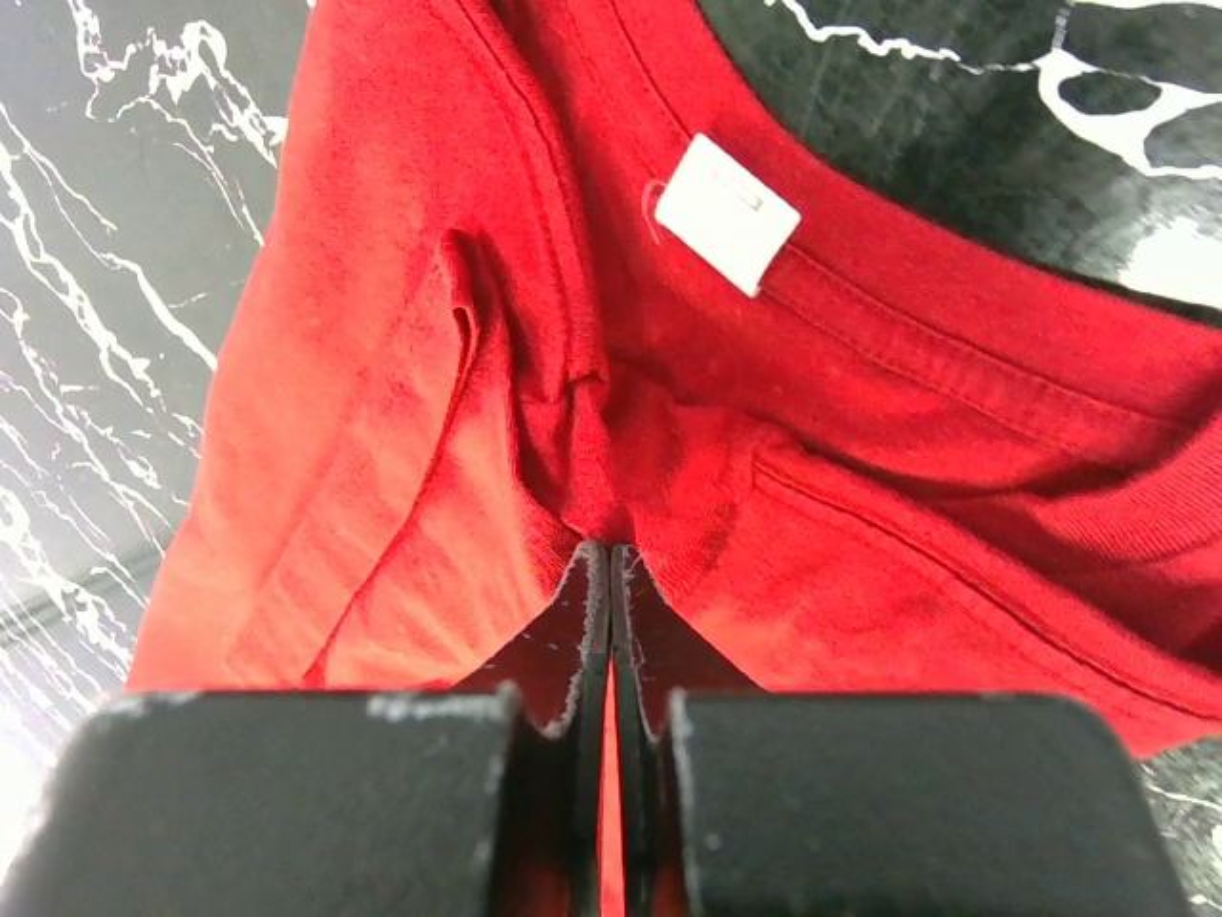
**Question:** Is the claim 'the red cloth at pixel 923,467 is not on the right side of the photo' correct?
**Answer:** No

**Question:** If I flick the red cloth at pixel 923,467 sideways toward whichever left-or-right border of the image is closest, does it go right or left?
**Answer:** Right

